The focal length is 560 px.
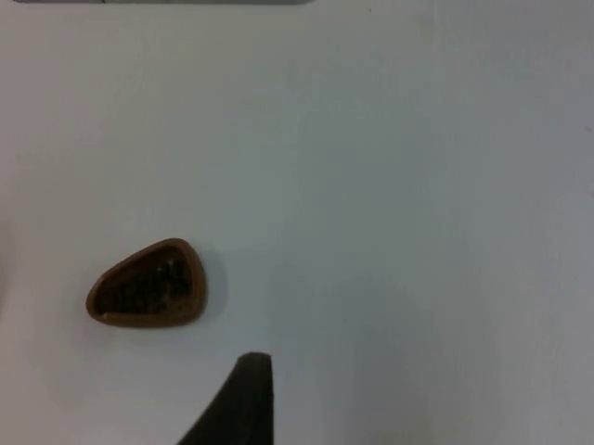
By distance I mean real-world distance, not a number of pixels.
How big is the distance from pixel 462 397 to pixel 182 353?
21.5 cm

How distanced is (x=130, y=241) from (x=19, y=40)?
1.012ft

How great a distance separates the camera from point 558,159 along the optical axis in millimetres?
520

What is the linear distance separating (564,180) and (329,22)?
0.299 metres

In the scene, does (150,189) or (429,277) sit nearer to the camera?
(429,277)

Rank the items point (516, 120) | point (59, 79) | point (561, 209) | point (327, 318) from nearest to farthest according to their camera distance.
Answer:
point (327, 318), point (561, 209), point (516, 120), point (59, 79)

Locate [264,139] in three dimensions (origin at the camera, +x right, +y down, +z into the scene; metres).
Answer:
(-0.030, -0.096, 0.548)

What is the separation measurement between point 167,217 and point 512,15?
0.429 meters

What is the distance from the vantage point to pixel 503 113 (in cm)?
55.0

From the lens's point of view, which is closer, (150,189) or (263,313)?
(263,313)

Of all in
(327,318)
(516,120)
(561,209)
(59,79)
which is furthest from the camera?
(59,79)

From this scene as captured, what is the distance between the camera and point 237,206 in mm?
511

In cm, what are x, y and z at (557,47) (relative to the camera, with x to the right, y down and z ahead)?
(27.0, -19.8, 59.1)

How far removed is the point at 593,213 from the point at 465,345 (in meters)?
0.171

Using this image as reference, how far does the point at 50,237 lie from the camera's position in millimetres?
504

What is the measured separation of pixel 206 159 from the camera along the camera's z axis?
54.0 cm

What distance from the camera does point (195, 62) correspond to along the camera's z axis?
60.5 centimetres

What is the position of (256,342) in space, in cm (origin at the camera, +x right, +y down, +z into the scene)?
(-3.1, 8.2, 44.8)

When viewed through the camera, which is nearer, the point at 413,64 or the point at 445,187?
the point at 445,187

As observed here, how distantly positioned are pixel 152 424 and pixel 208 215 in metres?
0.183

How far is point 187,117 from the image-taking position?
567 mm

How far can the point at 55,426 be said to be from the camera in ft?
1.393

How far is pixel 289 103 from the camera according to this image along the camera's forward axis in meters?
0.570
